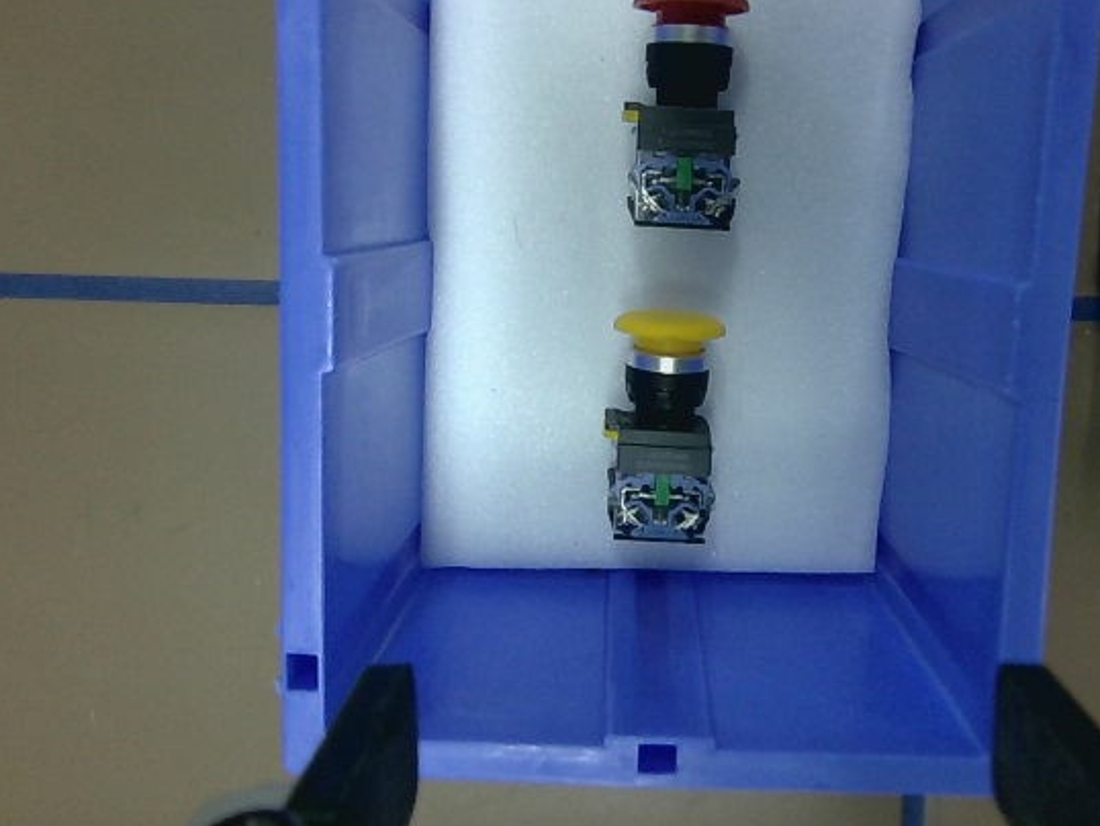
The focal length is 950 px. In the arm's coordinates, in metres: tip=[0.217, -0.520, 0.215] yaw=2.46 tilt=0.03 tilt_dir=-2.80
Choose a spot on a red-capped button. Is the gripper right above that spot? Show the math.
Red-capped button: pixel (677, 3)
Where the gripper would land: (672, 470)
Offset right in the image ≈ 0.003 m
Offset up in the image ≈ 0.152 m
Image right, in the arm's axes = (cos(yaw), sin(yaw)) = (cos(2.46), sin(2.46)) = (-0.777, 0.630)
Image up, in the arm's axes = (-sin(yaw), cos(yaw)) = (-0.630, -0.777)
Move = offset right × image right + offset up × image up = 0.003 × (-0.777, 0.630) + 0.152 × (-0.630, -0.777) = (-0.098, -0.116) m
Target = tip + move = (0.217, -0.520) + (-0.098, -0.116) = (0.119, -0.636) m
Length of the move = √((-0.098)² + (-0.116)²) = 0.152 m
Lined up (within 0.02 m)? 0.152 ≥ 0.02, so no
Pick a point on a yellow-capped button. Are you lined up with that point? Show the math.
Yellow-capped button: pixel (663, 330)
Where the gripper would land: (672, 470)
Offset right in the image ≈ -0.002 m
Offset up in the image ≈ 0.047 m
Image right, in the arm's axes = (cos(yaw), sin(yaw)) = (cos(2.46), sin(2.46)) = (-0.777, 0.630)
Image up, in the arm's axes = (-sin(yaw), cos(yaw)) = (-0.630, -0.777)
Move = offset right × image right + offset up × image up = -0.002 × (-0.777, 0.630) + 0.047 × (-0.630, -0.777) = (-0.028, -0.038) m
Target = tip + move = (0.217, -0.520) + (-0.028, -0.038) = (0.189, -0.558) m
Length of the move = √((-0.028)² + (-0.038)²) = 0.047 m
Lined up (within 0.02 m)? 0.047 ≥ 0.02, so no
